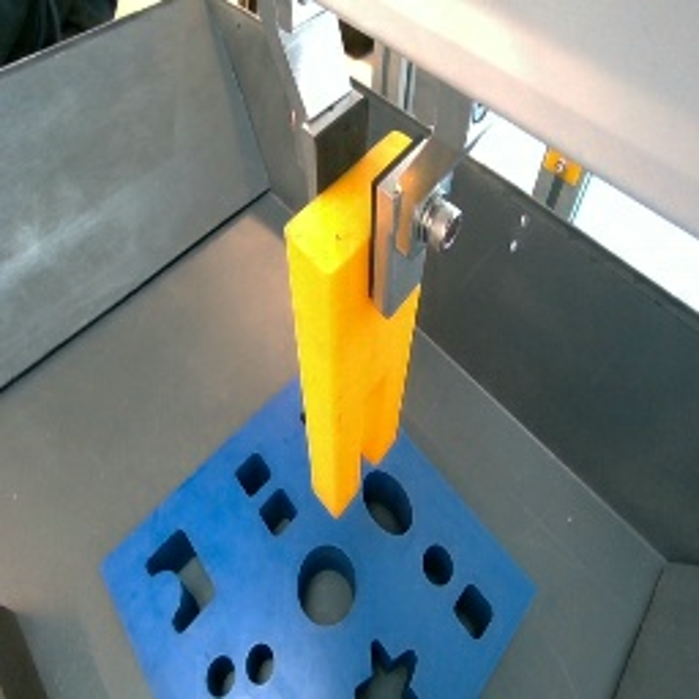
[INFO] the spot at x=260, y=449 depth estimate: 0.36 metres
[INFO] the spot at x=107, y=233 observed depth: 0.48 metres
[INFO] real distance the spot at x=402, y=200 to the spot at x=555, y=61: 0.05 metres
[INFO] the spot at x=577, y=34 vs the spot at x=402, y=200 farther: The spot at x=402, y=200
[INFO] sensor-to-spot at x=487, y=25 distance: 0.07 metres
[INFO] the spot at x=555, y=61 depth from viewpoint: 0.06 metres
[INFO] depth at the spot at x=45, y=544: 0.37 metres
